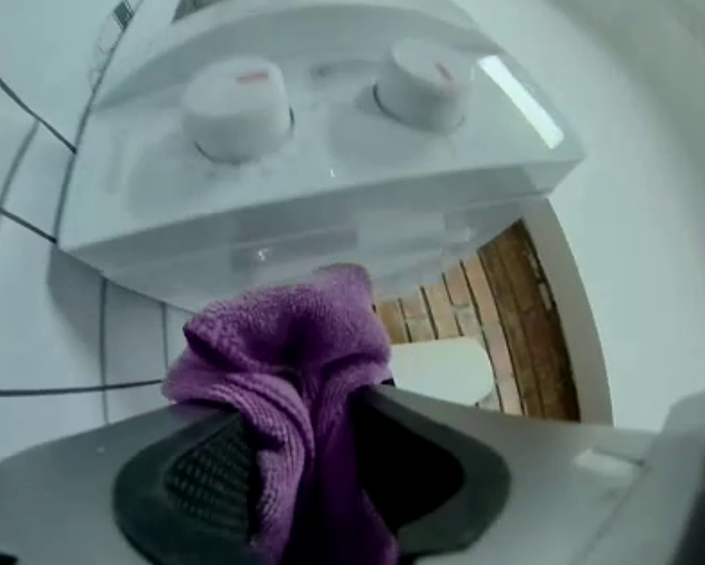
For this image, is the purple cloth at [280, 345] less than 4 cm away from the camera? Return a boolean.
false
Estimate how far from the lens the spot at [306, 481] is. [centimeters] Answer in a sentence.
The depth of the spot at [306, 481] is 8.5 cm.
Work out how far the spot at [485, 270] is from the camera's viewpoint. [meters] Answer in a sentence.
The depth of the spot at [485, 270] is 0.639 m.
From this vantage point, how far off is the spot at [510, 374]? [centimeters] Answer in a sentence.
The range from the camera to the spot at [510, 374] is 58.7 cm.
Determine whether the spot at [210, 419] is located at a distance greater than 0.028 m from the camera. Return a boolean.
true
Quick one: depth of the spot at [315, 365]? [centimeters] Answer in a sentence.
The distance between the lens and the spot at [315, 365] is 9.2 cm.
